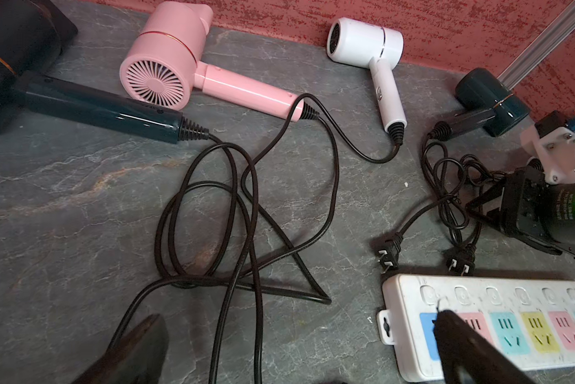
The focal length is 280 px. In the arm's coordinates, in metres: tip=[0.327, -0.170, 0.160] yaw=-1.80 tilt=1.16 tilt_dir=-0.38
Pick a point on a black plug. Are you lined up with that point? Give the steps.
Black plug: pixel (388, 252)
Where the gripper would land, going straight down: (236, 368)
Offset right in the picture ≈ 0.139 m
Offset up in the picture ≈ 0.093 m
Picture right, in the arm's axes = (cos(yaw), sin(yaw)) = (cos(-1.80), sin(-1.80)) = (-0.227, -0.974)
Picture up, in the arm's axes = (-sin(yaw), cos(yaw)) = (0.974, -0.227)
Move = offset right × picture right + offset up × picture up = 0.139 × (-0.227, -0.974) + 0.093 × (0.974, -0.227) = (0.059, -0.156) m
Target = tip + move = (0.327, -0.170) + (0.059, -0.156) = (0.386, -0.326) m
Distance to move = √(0.059² + (-0.156)²) = 0.167 m
Lined up (within 0.02 m)? 0.167 ≥ 0.02, so no
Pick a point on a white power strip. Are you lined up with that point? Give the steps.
White power strip: pixel (551, 324)
Where the gripper would land, going straight down: (236, 368)
Offset right in the picture ≈ 0.317 m
Offset up in the picture ≈ 0.040 m
Picture right, in the arm's axes = (cos(yaw), sin(yaw)) = (cos(-1.80), sin(-1.80)) = (-0.227, -0.974)
Picture up, in the arm's axes = (-sin(yaw), cos(yaw)) = (0.974, -0.227)
Move = offset right × picture right + offset up × picture up = 0.317 × (-0.227, -0.974) + 0.040 × (0.974, -0.227) = (-0.033, -0.318) m
Target = tip + move = (0.327, -0.170) + (-0.033, -0.318) = (0.294, -0.488) m
Distance to move = √((-0.033)² + (-0.318)²) = 0.320 m
Lined up (within 0.02 m)? 0.320 ≥ 0.02, so no
